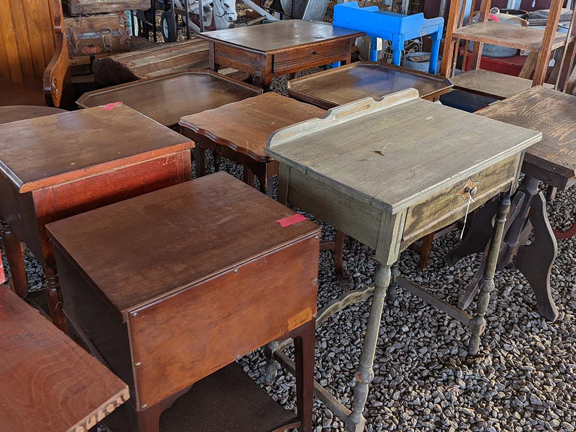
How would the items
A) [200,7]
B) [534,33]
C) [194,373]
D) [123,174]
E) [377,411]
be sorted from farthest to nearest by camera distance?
[200,7] → [534,33] → [377,411] → [123,174] → [194,373]

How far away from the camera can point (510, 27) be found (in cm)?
308

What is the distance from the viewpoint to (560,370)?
2.21 metres

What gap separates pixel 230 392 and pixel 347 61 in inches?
102

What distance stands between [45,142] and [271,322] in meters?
0.87

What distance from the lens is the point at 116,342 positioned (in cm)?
116

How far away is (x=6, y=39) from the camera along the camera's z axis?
303cm

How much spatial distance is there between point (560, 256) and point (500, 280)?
442mm

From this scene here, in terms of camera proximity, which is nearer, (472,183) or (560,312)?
(472,183)

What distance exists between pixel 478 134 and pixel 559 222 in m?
1.75

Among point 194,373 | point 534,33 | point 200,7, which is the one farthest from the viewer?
point 200,7

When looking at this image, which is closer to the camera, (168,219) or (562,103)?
(168,219)

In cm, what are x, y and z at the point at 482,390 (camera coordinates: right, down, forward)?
(72, 65, 209)

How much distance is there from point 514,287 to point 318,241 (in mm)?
1671

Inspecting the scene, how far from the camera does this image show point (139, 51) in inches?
148

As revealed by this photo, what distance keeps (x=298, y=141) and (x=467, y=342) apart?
4.02ft

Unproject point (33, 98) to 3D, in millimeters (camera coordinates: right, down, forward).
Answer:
(-1336, -617, 2849)

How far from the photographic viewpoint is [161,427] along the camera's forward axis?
1630 mm

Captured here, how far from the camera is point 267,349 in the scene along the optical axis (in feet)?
6.52

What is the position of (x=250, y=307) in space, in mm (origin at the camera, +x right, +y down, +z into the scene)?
(-88, 215, 1294)

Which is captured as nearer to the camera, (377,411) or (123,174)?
(123,174)

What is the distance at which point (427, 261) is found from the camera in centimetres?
277

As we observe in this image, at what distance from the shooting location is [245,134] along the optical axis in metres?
2.07
